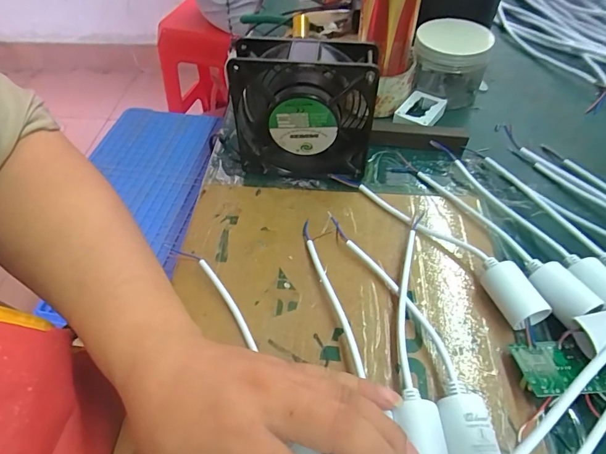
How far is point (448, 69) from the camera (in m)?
0.437
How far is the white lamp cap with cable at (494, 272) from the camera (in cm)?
33.8
